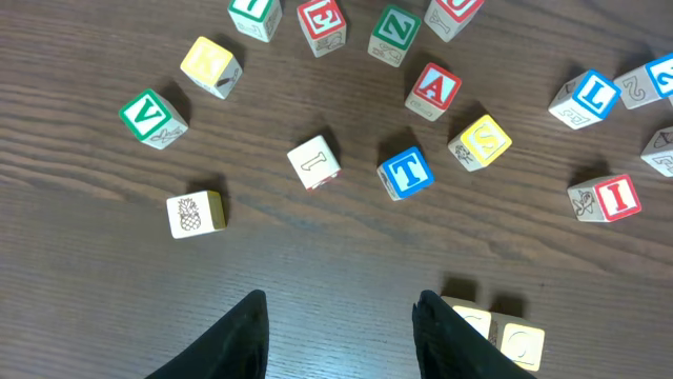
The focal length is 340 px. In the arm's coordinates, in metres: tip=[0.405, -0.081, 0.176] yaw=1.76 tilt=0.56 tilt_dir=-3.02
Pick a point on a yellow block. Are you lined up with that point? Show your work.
Yellow block: pixel (206, 61)
Spot straight below the gripper: (326, 255)
Offset right in the image ≈ -0.093 m
Offset up in the image ≈ 0.145 m
Image right, in the arm's axes = (cos(yaw), sin(yaw)) = (cos(1.76), sin(1.76)) = (-0.188, 0.982)
Image up, in the arm's axes = (-sin(yaw), cos(yaw)) = (-0.982, -0.188)
Move = offset right * image right + offset up * image up = -0.093 * (-0.188, 0.982) + 0.145 * (-0.982, -0.188) = (-0.125, -0.119) m
New position = tip + move = (0.405, -0.081) + (-0.125, -0.119) = (0.280, -0.200) m
Distance to move = sqrt((-0.125)^2 + (-0.119)^2) = 0.173 m
Lined up (within 0.02 m)? 0.173 >= 0.02, so no
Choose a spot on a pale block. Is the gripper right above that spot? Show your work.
Pale block: pixel (311, 158)
Spot straight below the gripper: (326, 255)
Offset right in the image ≈ -0.013 m
Offset up in the image ≈ 0.073 m
Image right, in the arm's axes = (cos(yaw), sin(yaw)) = (cos(1.76), sin(1.76)) = (-0.188, 0.982)
Image up, in the arm's axes = (-sin(yaw), cos(yaw)) = (-0.982, -0.188)
Move = offset right * image right + offset up * image up = -0.013 * (-0.188, 0.982) + 0.073 * (-0.982, -0.188) = (-0.069, -0.026) m
New position = tip + move = (0.405, -0.081) + (-0.069, -0.026) = (0.336, -0.107) m
Distance to move = sqrt((-0.069)^2 + (-0.026)^2) = 0.074 m
Lined up (within 0.02 m)? 0.074 >= 0.02, so no
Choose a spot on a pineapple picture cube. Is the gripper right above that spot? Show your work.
Pineapple picture cube: pixel (195, 208)
Spot straight below the gripper: (326, 255)
Offset right in the image ≈ -0.096 m
Offset up in the image ≈ 0.035 m
Image right, in the arm's axes = (cos(yaw), sin(yaw)) = (cos(1.76), sin(1.76)) = (-0.188, 0.982)
Image up, in the arm's axes = (-sin(yaw), cos(yaw)) = (-0.982, -0.188)
Move = offset right * image right + offset up * image up = -0.096 * (-0.188, 0.982) + 0.035 * (-0.982, -0.188) = (-0.016, -0.101) m
New position = tip + move = (0.405, -0.081) + (-0.016, -0.101) = (0.389, -0.182) m
Distance to move = sqrt((-0.016)^2 + (-0.101)^2) = 0.102 m
Lined up (within 0.02 m)? 0.102 >= 0.02, so no
